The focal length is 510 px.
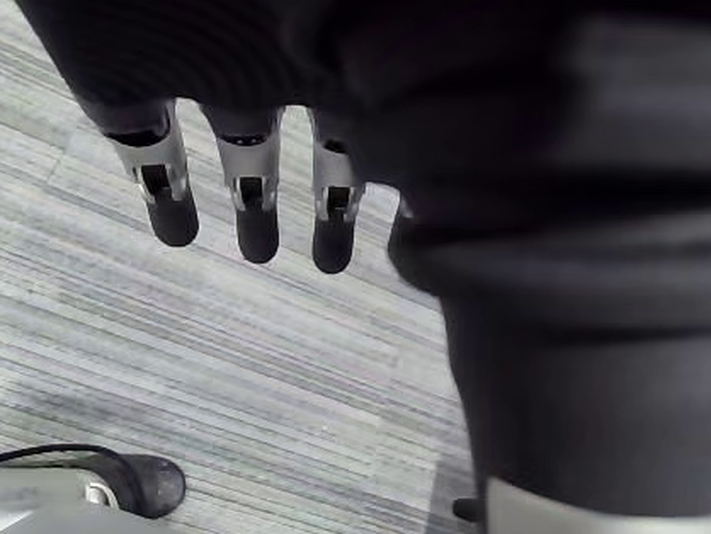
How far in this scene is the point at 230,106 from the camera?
88mm

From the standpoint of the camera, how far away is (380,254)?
2.353ft

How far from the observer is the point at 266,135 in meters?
0.113

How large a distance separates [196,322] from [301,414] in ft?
0.545

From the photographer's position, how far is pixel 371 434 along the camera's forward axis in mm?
623

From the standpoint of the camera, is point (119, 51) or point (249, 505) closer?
point (119, 51)

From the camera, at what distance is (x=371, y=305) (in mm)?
684

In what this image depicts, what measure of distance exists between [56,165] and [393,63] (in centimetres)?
64.2

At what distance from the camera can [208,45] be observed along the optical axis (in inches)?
2.87

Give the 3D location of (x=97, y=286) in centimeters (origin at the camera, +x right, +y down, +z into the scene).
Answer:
(-28.8, 2.2, 55.0)

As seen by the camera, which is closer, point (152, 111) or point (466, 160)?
point (466, 160)

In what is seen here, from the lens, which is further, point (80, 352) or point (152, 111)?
point (80, 352)

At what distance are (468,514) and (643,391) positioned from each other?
0.661m

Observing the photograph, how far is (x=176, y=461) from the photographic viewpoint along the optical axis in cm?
52.0

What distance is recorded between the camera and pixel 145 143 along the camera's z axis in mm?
111

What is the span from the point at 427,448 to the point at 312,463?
0.158m

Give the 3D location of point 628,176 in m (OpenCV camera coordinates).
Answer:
(0.022, -0.007, 0.044)

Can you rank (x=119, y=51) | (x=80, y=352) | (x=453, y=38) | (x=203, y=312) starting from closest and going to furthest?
(x=453, y=38) → (x=119, y=51) → (x=80, y=352) → (x=203, y=312)

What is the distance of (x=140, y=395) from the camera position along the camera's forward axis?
528 mm

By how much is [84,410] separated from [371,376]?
33.8 centimetres

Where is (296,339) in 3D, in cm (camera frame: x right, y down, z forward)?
(-7.2, 9.1, 62.5)

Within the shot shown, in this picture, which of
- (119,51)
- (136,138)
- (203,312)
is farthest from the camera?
(203,312)

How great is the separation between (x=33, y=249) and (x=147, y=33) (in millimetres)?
566
